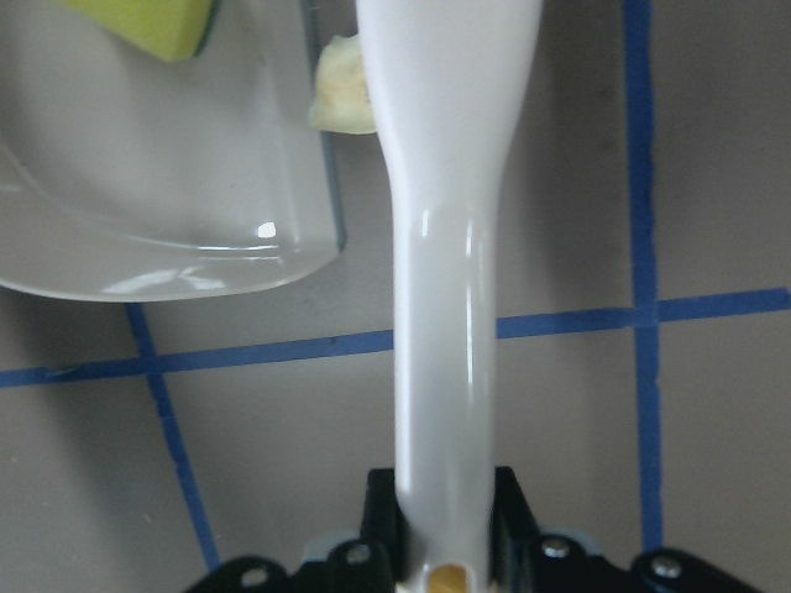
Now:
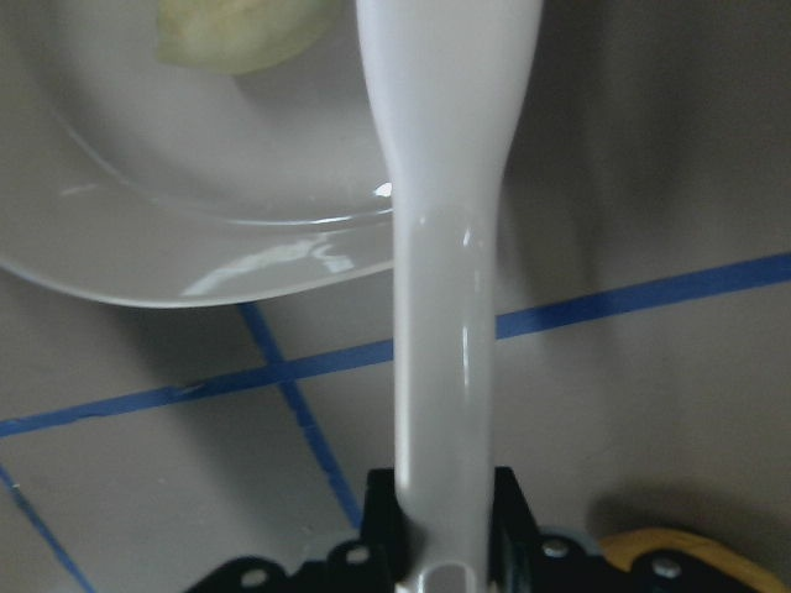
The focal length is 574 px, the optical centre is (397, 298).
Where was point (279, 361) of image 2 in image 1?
[151, 355]
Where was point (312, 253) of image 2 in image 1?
[194, 268]
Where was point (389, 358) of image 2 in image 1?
[246, 364]
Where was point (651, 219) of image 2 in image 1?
hidden
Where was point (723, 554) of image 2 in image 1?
hidden
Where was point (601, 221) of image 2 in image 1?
hidden
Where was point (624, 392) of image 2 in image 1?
hidden
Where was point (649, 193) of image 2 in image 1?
hidden
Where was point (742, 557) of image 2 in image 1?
hidden
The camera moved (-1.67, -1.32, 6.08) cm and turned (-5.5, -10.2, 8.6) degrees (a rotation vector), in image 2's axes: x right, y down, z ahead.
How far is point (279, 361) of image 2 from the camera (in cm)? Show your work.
Match in image 1: (151, 355)
Lens distortion: small
With the camera's turn undone = (151, 355) rotated by (5.5, 10.2, -8.6) degrees = (272, 325)
Disparity in y = 325 − 361 = -36 px
Pixels from centre = 325 − 298 = 27 px
Depth = (focal length × move down − pixels from centre × move ahead) ÷ disparity = (574 × (-1.32) − 27 × 6.08) ÷ (-36) = (-757.68 − 164.16) ÷ (-36) = -921.84 ÷ (-36) = 25.6 cm
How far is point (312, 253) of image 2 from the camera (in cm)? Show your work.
Match in image 1: (194, 268)
Lens distortion: small
With the camera's turn undone = (194, 268) rotated by (5.5, 10.2, -8.6) degrees = (296, 237)
Disparity in x = 296 − 312 = -16 px
Pixels from centre = 296 − 397 = -101 px
Depth = (focal length × move right − pixels from centre × move ahead) ÷ disparity = (574 × (-1.67) − (-101) × 6.08) ÷ (-16) = (-958.58 − (-614.08)) ÷ (-16) = -344.5 ÷ (-16) = 21.5 cm
